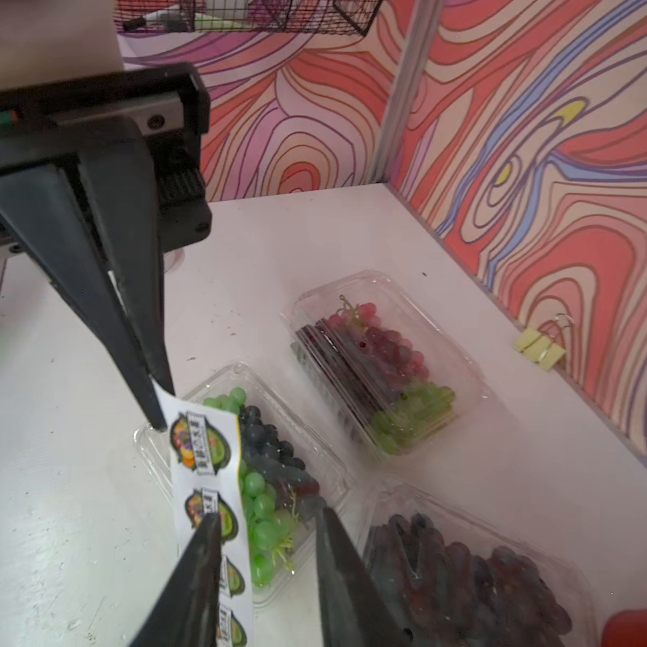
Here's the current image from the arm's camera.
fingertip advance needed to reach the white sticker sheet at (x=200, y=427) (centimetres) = 2
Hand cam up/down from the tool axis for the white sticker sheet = up
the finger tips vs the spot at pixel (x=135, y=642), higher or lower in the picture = higher
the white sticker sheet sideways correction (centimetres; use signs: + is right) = -2
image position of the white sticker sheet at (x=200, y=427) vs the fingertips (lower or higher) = higher
